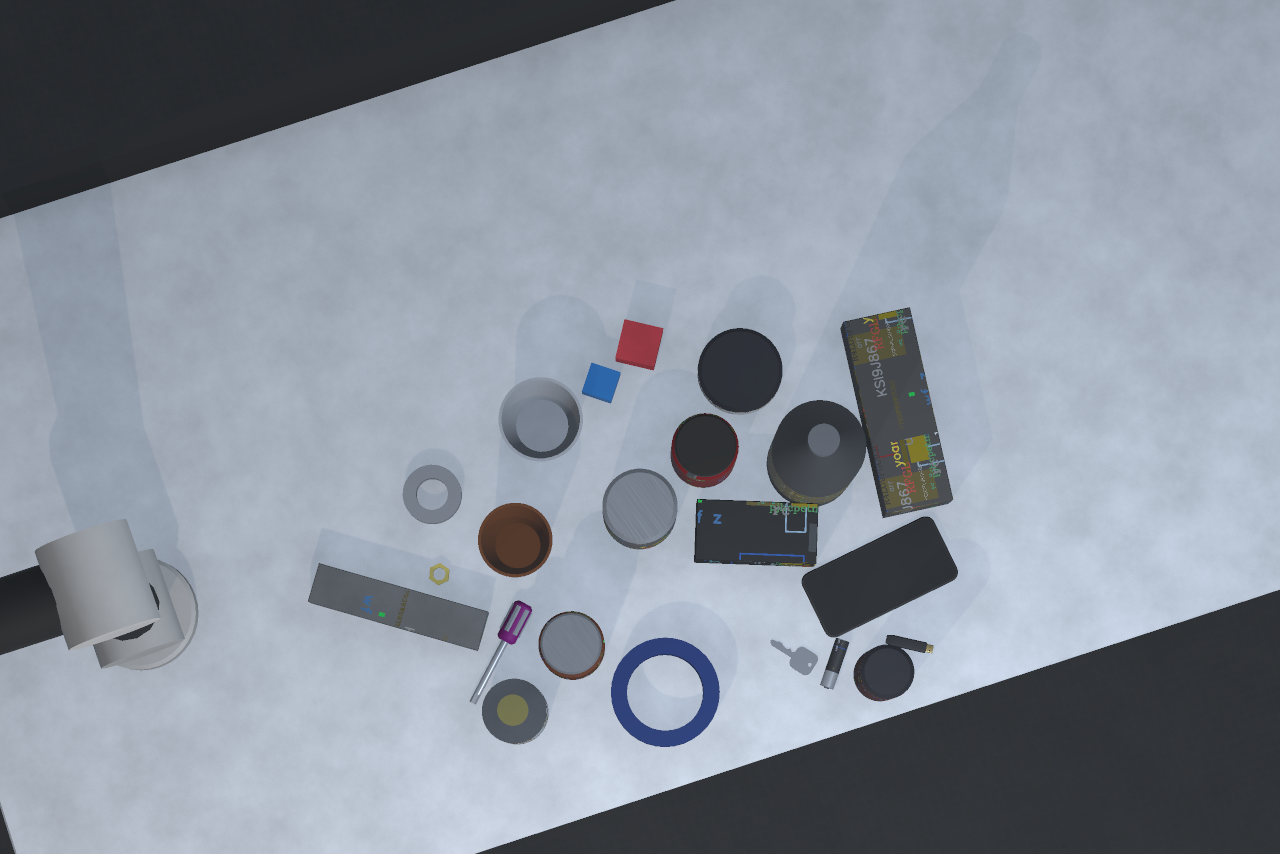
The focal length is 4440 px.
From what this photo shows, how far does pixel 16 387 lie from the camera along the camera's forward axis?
14.654 ft

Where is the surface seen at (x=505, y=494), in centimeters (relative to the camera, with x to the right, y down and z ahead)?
(-13.5, 6.8, 445.9)

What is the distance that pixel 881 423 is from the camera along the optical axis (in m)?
4.396

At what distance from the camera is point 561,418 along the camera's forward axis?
446.2 centimetres

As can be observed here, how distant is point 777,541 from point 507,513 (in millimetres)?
268

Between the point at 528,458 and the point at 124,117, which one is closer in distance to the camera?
the point at 528,458

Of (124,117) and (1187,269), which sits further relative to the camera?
(124,117)

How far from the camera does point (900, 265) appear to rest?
4479mm

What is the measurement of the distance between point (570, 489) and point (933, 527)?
0.366 metres

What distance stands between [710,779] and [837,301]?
1.016 meters

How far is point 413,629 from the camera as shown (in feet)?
14.447

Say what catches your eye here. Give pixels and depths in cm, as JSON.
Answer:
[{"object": "box", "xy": [398, 607], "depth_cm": 440.5}, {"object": "block", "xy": [601, 383], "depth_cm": 443.8}]

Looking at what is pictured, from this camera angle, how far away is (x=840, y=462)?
4.194 metres

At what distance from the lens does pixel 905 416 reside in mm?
4397

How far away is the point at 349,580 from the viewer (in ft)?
14.459

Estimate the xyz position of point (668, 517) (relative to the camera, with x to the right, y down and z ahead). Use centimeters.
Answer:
(2.8, 8.9, 434.8)

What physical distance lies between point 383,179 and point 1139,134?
30.15 inches
